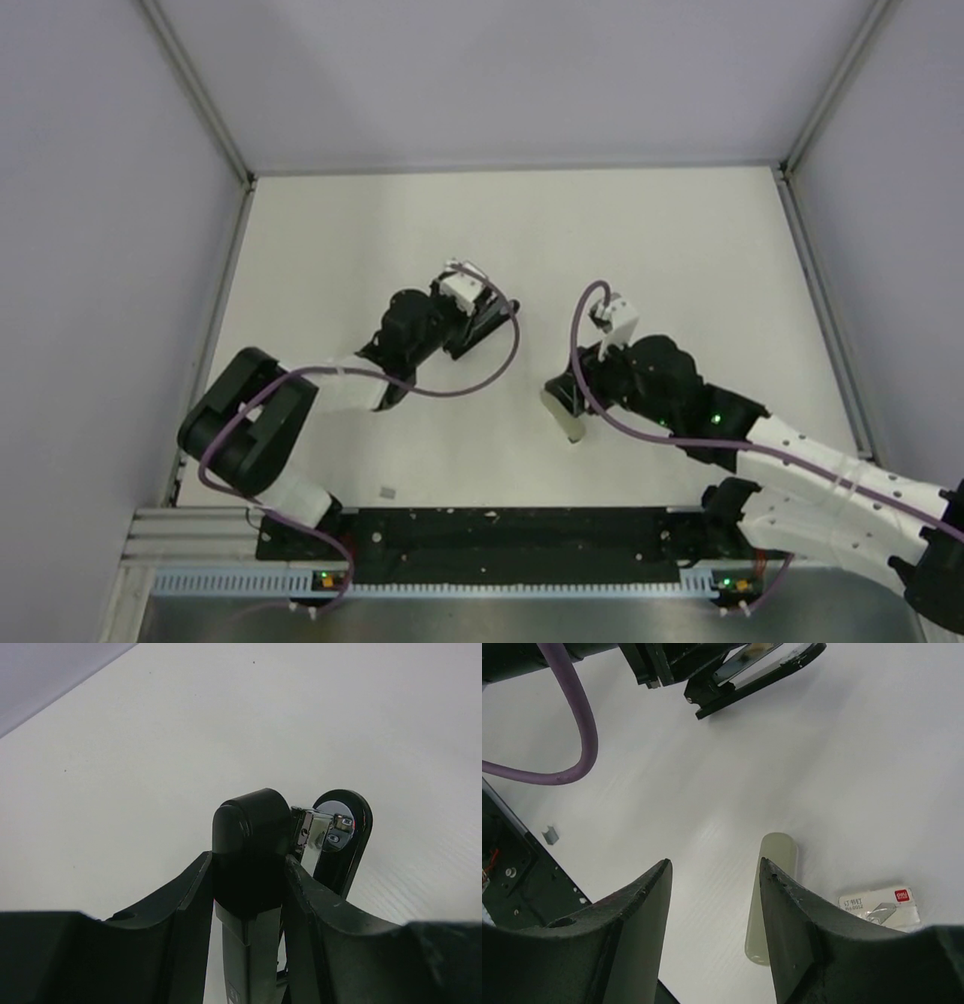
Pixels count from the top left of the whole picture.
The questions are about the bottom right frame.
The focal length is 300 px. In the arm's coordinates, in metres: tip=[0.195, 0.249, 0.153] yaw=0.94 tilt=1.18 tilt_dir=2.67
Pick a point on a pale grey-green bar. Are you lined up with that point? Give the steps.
Pale grey-green bar: pixel (778, 849)
Going straight down, the gripper lands at: (770, 885)
Error right in the picture ~ 0.015 m
Error up in the picture ~ 0.027 m
Picture right, in the arm's axes = (cos(yaw), sin(yaw)) = (cos(0.94), sin(0.94)) = (0.590, 0.808)
Picture up, in the arm's axes = (-sin(yaw), cos(yaw)) = (-0.808, 0.590)
Move = error right * picture right + error up * picture up = 0.015 * (0.590, 0.808) + 0.027 * (-0.808, 0.590) = (-0.013, 0.028) m
Goal = tip + move = (0.195, 0.249) + (-0.013, 0.028) = (0.182, 0.277) m
Distance to move = sqrt((-0.013)**2 + 0.028**2) = 0.031 m
Lined up (within 0.02 m)? 0.031 >= 0.02, so no
